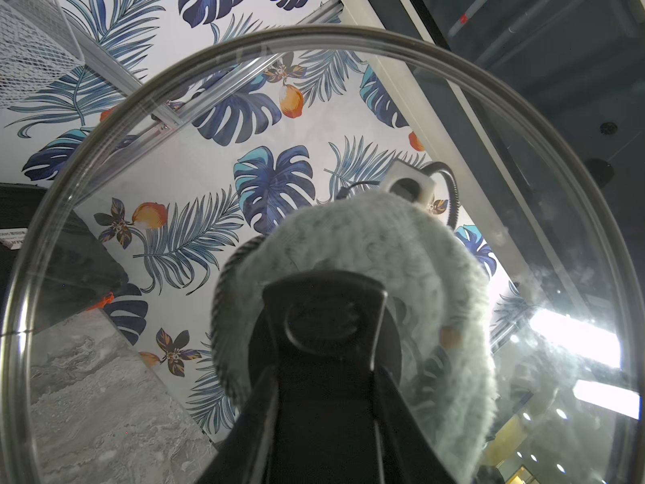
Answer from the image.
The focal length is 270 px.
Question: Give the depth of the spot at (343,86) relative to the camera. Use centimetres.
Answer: 74.5cm, roughly.

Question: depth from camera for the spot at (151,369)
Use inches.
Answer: It's roughly 27.5in from the lens.

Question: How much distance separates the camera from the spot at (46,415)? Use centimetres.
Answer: Approximately 45.6cm.

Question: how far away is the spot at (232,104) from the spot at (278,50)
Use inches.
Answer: I get 26.4in.

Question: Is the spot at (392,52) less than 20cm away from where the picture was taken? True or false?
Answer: true

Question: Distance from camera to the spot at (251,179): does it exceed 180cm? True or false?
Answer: false

